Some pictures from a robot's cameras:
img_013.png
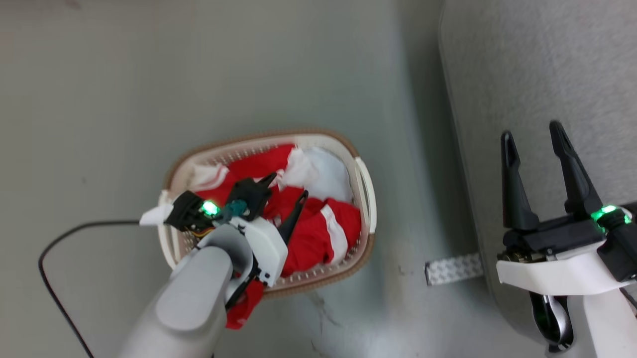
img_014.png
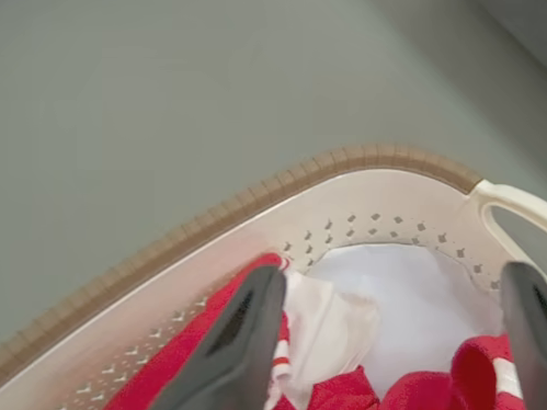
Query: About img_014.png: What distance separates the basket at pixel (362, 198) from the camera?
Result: 27.5 cm
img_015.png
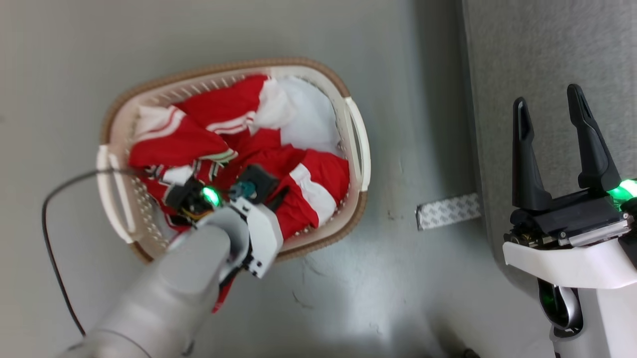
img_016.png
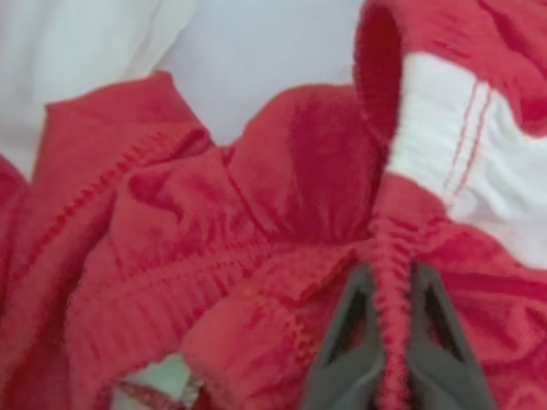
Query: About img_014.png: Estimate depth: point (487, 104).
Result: 44.6 cm
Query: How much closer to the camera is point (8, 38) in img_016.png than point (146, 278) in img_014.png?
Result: 9.3 cm
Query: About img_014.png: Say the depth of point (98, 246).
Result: 40.0 cm
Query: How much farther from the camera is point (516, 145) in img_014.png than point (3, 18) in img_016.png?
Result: 27.6 cm
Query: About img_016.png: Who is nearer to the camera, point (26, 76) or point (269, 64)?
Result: point (26, 76)
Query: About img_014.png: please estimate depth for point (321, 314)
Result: 30.2 cm
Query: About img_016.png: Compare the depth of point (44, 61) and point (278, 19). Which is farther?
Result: point (278, 19)
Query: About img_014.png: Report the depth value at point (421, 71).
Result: 46.6 cm
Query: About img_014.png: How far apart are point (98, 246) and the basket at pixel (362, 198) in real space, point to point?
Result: 20.9 cm
